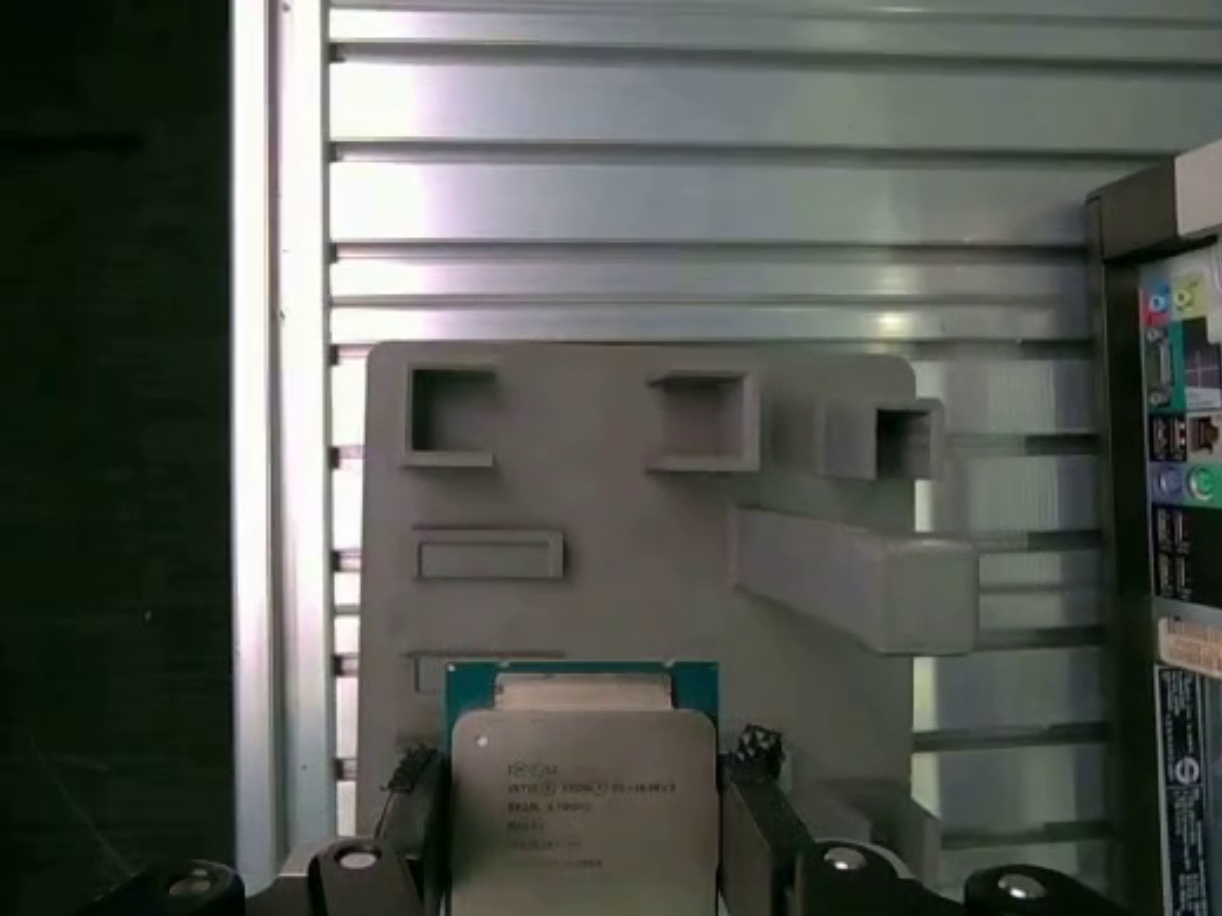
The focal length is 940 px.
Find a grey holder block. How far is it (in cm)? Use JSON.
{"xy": [895, 589], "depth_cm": 22.7}
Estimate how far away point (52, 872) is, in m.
1.133
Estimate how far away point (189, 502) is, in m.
1.155
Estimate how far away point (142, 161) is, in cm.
116.5
